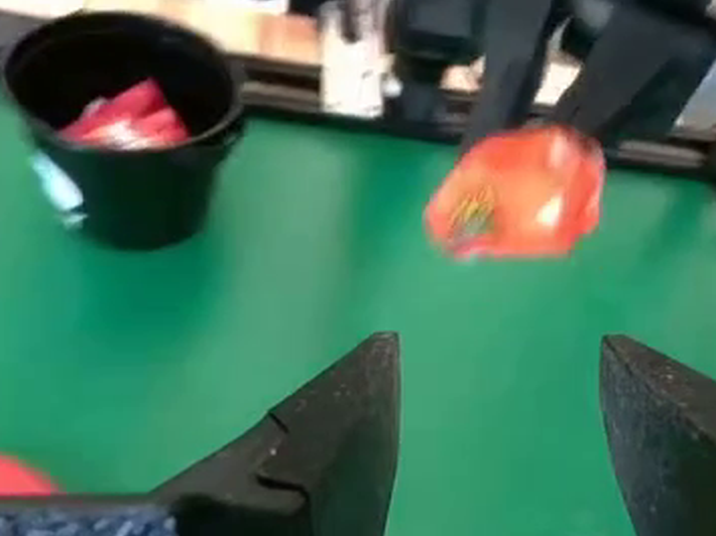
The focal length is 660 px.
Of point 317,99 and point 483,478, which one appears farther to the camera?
point 317,99

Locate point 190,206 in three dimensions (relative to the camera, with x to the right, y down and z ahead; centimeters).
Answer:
(-11.6, -4.4, 48.0)

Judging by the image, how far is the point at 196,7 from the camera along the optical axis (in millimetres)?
697

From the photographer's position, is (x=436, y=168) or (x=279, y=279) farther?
(x=436, y=168)

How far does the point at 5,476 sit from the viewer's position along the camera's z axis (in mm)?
366

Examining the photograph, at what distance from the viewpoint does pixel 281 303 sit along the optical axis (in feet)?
1.619

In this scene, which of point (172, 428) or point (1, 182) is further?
point (1, 182)

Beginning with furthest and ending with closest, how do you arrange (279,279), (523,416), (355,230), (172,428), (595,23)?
(355,230)
(279,279)
(523,416)
(172,428)
(595,23)

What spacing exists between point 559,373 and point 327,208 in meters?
0.234

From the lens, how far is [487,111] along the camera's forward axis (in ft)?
0.603

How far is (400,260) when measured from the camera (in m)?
0.539

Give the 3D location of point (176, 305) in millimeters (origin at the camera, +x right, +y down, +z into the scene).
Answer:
(-125, 26, 477)

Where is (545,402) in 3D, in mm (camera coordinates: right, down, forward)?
(141, 101, 480)

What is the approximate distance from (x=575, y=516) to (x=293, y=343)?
0.227 m

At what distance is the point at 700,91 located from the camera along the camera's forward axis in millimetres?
177

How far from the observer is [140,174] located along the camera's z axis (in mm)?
424

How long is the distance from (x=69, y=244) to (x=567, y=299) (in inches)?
15.37

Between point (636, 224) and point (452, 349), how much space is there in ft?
0.875

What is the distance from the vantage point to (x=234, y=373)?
17.83 inches

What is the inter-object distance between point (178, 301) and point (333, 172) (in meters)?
0.186

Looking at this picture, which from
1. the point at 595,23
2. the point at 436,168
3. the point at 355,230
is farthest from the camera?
the point at 436,168

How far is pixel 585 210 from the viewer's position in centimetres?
15.4

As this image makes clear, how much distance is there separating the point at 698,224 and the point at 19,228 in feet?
2.013
